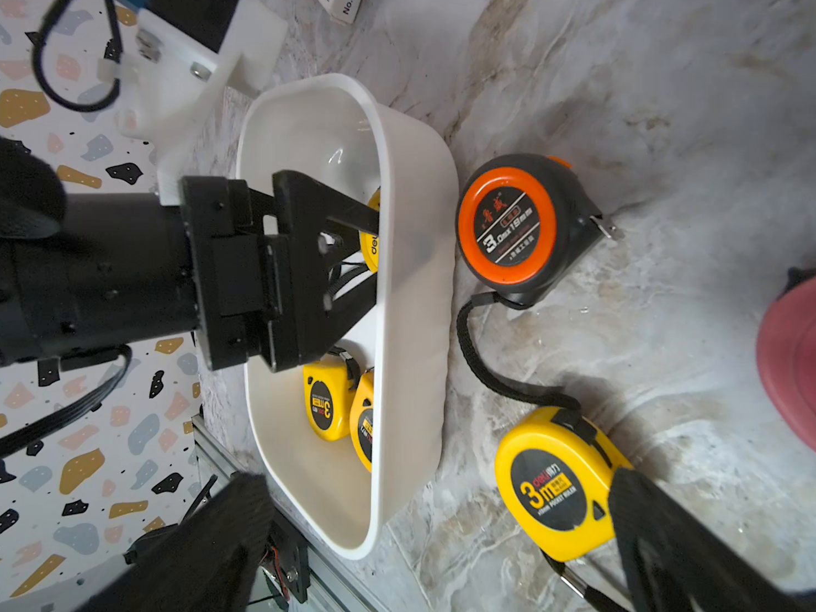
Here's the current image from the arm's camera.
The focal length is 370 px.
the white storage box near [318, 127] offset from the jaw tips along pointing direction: 8.1 inches
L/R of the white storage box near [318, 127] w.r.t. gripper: left
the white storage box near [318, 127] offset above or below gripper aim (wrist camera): up by 2.4 inches
